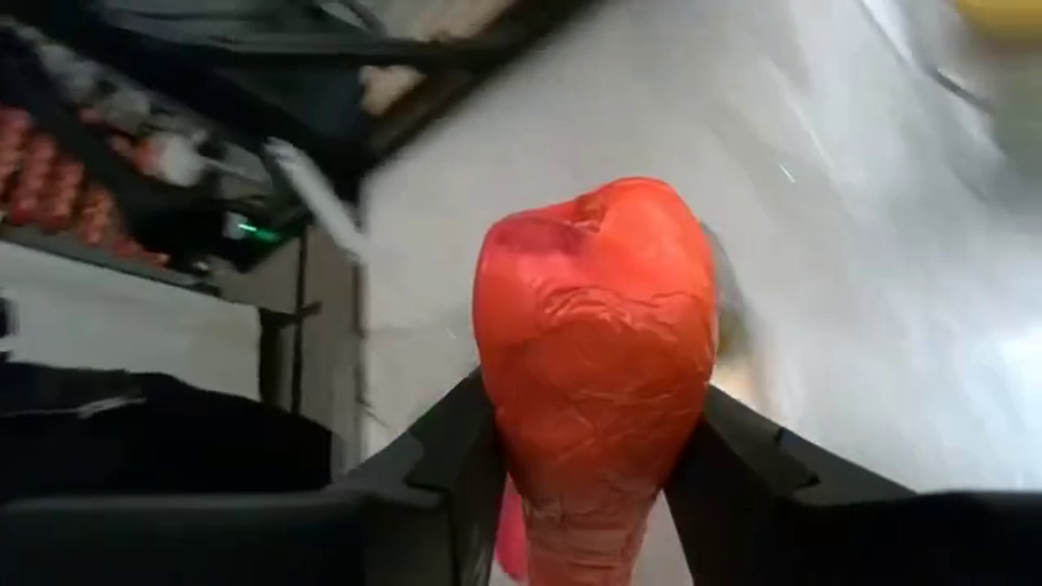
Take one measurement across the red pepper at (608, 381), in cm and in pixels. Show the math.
Actual size ≈ 3.3 cm
Edge pixels: (482, 381), (709, 381)
Apparent size = 709 - 482 = 227 px
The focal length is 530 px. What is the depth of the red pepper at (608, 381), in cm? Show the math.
Distance = focal length × actual size / apparent size = 530 × 3.3 / 227 = 7.7 cm
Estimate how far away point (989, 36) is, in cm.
26.1
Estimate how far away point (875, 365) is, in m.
0.254
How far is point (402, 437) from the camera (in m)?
0.073
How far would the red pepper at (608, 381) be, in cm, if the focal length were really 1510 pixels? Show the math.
Distance = focal length × actual size / apparent size = 1510 × 3.3 / 227 = 22.0 cm
